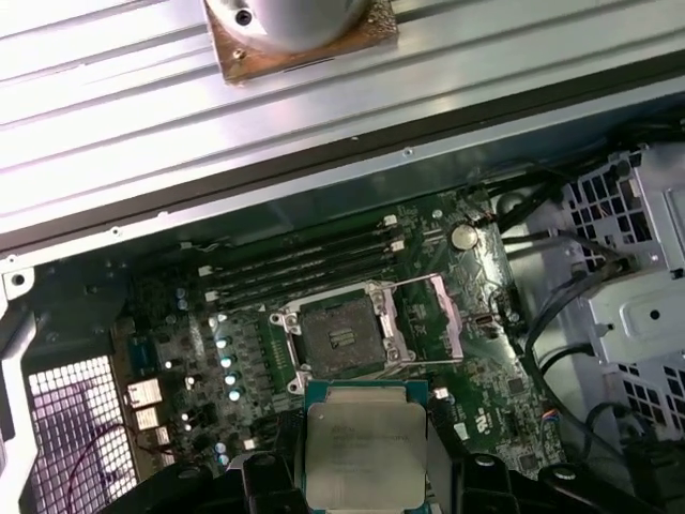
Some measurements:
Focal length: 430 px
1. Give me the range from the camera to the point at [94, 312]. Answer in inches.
~10.3 inches
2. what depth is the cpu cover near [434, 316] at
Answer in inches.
~13.2 inches
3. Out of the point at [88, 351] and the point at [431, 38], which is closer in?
the point at [88, 351]
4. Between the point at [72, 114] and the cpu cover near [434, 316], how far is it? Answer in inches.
~14.0 inches
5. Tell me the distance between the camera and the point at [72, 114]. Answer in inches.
~14.5 inches
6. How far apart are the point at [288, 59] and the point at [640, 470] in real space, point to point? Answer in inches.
~15.6 inches
